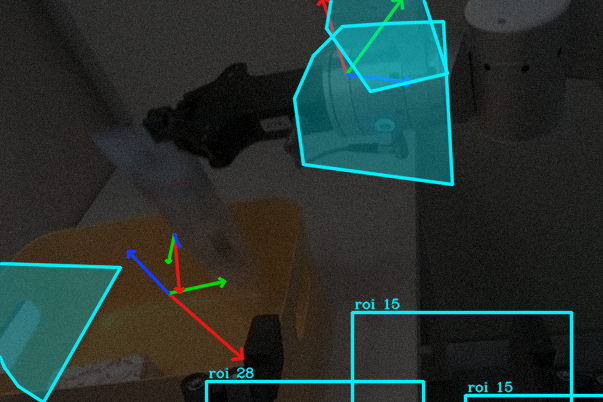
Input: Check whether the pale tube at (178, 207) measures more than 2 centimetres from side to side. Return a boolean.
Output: True
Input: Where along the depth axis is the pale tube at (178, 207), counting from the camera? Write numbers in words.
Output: Forty centimetres
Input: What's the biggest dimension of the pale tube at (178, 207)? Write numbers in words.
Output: Sixteen centimetres
